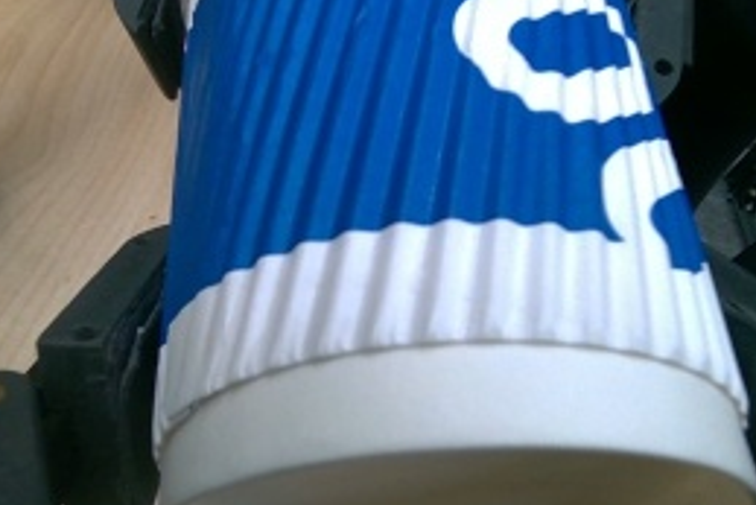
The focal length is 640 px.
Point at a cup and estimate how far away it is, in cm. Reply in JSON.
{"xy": [407, 170], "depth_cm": 5.4}
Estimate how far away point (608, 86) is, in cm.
6.2
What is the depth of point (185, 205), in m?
0.066
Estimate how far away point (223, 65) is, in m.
0.066
